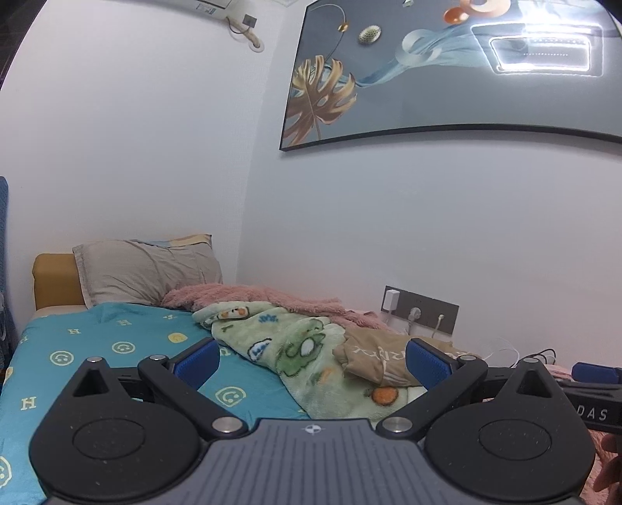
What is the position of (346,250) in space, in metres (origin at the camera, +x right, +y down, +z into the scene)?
(0.120, -0.079, 1.049)

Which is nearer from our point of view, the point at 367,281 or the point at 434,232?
the point at 434,232

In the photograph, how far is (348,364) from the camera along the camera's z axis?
49.5cm

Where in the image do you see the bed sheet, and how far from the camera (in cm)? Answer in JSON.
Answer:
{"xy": [117, 330], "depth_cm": 78.2}

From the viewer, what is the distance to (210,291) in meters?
1.07

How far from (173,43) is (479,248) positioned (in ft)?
5.59

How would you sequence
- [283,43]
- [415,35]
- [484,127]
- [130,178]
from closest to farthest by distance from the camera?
[484,127] → [415,35] → [130,178] → [283,43]

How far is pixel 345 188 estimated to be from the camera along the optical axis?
3.449 feet

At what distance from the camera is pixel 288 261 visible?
4.223 ft

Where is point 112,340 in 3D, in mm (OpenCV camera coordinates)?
(-616, 211, 714)

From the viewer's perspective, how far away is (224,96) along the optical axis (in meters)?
1.33

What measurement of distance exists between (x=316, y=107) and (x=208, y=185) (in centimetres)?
68.8

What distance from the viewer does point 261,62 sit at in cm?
141.7

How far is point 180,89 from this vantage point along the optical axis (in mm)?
1162

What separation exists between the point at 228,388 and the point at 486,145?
97.4 cm

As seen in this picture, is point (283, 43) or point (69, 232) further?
point (283, 43)

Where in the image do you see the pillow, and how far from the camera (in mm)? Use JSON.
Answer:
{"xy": [148, 272], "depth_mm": 1076}

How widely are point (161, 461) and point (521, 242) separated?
0.81m

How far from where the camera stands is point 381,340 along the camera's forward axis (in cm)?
59.6
